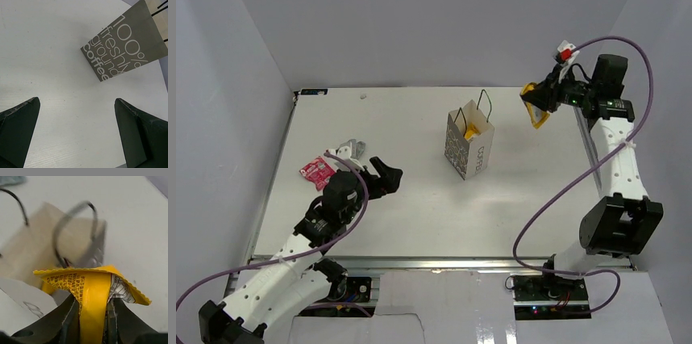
what depth is the open bag at 45,255 at
(Unit: cm)
The open bag at 45,255 has a depth from the camera of 37.3 centimeters.
what depth is the yellow snack at 91,316 at
(Unit: cm)
The yellow snack at 91,316 has a depth from the camera of 11.3 centimeters.
what depth is the spot at pixel 47,320 at
(Unit: cm)
The spot at pixel 47,320 has a depth from the camera of 9.0 centimeters.
